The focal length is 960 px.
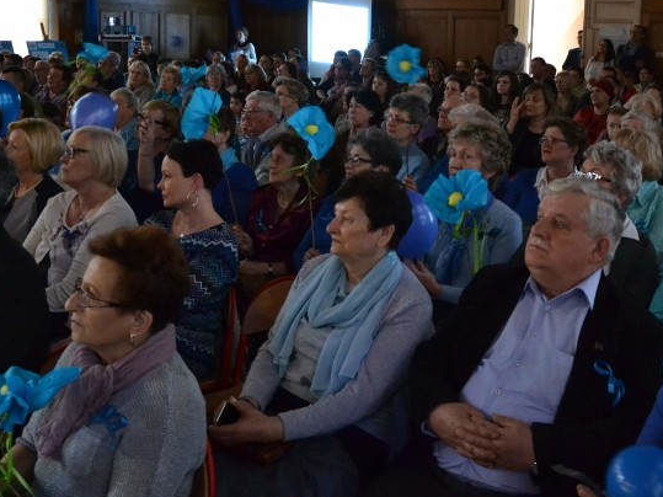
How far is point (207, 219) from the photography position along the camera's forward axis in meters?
3.10

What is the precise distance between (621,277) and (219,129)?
2.35m

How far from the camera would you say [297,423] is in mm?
2306

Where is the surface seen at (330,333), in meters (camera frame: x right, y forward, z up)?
(0.00, 2.45, -0.22)

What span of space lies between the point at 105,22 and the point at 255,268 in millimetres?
11226

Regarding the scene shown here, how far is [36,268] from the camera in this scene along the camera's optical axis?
239 centimetres

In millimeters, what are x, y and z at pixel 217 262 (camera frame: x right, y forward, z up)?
(-343, 2880, -42)

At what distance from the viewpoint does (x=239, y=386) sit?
2824 millimetres

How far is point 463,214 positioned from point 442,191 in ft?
0.34

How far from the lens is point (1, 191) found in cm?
256

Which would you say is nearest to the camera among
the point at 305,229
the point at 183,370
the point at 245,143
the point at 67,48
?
the point at 183,370

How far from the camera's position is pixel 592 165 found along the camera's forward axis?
3.23 metres

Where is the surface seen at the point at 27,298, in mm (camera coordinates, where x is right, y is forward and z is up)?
(-729, 2314, -119)

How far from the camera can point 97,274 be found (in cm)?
195

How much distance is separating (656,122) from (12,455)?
162 inches

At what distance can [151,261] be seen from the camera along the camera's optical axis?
1.97 m

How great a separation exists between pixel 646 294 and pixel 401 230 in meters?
0.87

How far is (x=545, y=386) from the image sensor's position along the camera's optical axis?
2091 millimetres

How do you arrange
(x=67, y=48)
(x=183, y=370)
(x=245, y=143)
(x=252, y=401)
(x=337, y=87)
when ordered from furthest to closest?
(x=67, y=48), (x=337, y=87), (x=245, y=143), (x=252, y=401), (x=183, y=370)

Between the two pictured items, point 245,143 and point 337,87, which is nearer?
point 245,143

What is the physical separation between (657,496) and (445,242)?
5.92 ft

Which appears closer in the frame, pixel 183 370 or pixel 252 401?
pixel 183 370

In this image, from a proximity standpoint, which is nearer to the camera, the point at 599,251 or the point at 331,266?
the point at 599,251
